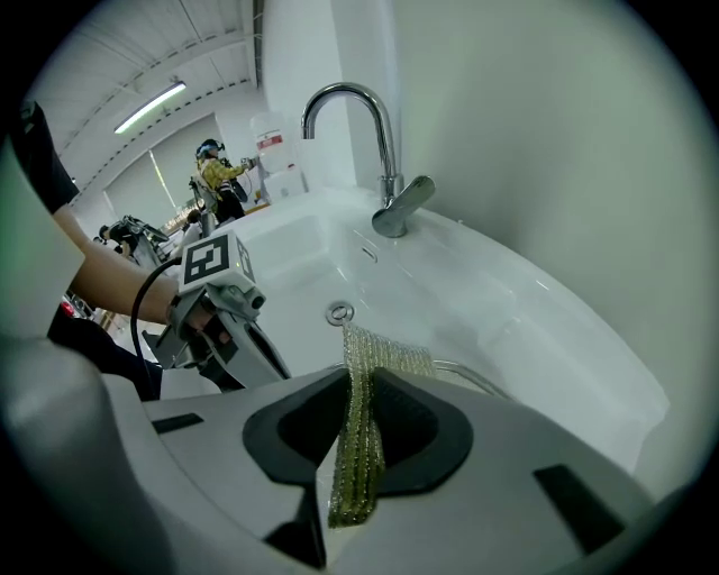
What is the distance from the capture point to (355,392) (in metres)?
0.100

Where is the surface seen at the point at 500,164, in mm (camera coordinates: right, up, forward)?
(267, 234, 228)

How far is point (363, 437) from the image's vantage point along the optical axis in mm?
91

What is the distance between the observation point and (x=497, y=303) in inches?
7.35

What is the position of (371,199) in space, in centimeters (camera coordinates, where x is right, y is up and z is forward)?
(2.6, 22.4, 40.9)

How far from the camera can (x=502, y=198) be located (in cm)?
25.7

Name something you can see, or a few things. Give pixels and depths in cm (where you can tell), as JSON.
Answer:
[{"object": "cloth", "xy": [360, 432], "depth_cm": 9.1}, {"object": "person", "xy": [218, 175]}]

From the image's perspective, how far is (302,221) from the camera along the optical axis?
0.492 m

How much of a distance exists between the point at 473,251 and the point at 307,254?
464 mm

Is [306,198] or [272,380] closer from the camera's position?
[272,380]

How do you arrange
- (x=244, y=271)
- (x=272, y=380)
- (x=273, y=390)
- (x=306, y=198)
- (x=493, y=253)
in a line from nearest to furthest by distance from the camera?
(x=273, y=390), (x=272, y=380), (x=244, y=271), (x=493, y=253), (x=306, y=198)

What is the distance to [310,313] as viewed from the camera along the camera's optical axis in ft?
1.295

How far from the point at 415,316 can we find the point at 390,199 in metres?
0.196

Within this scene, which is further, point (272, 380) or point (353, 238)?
point (353, 238)

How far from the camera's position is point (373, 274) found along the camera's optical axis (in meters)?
0.333

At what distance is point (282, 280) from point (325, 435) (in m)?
0.472

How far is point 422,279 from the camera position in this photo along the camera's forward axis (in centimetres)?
24.1

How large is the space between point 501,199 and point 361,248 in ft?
1.015
